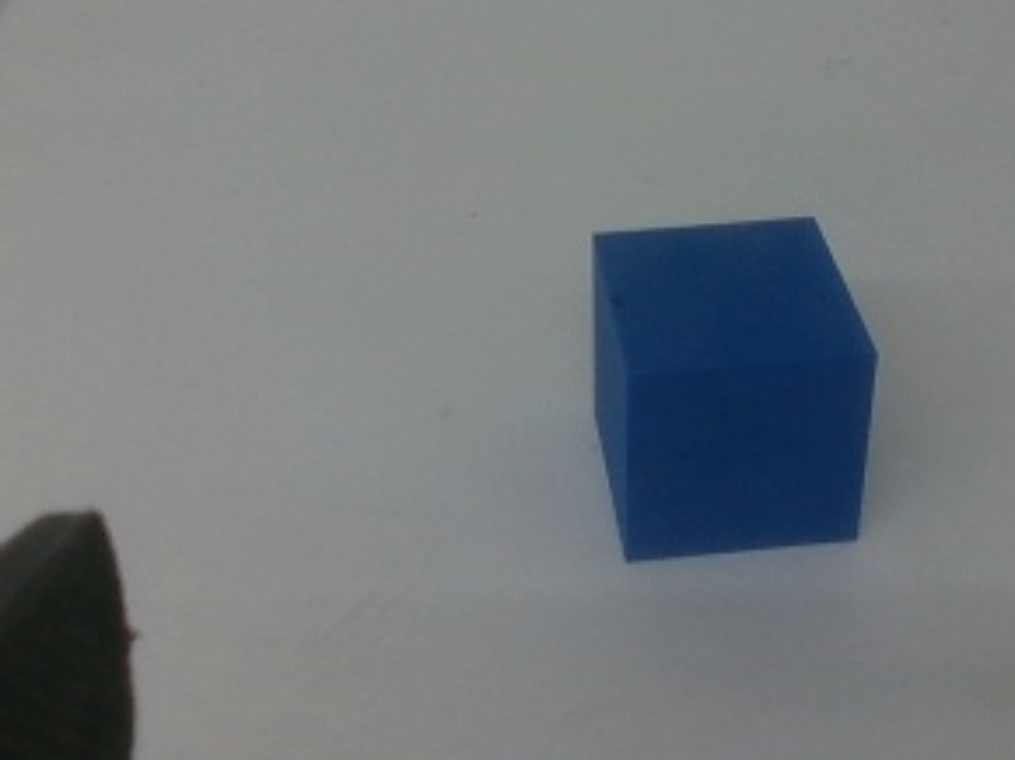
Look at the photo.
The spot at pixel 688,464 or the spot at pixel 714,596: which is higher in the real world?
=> spot at pixel 688,464
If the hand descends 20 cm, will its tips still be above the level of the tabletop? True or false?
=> False
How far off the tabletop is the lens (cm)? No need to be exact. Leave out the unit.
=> 24
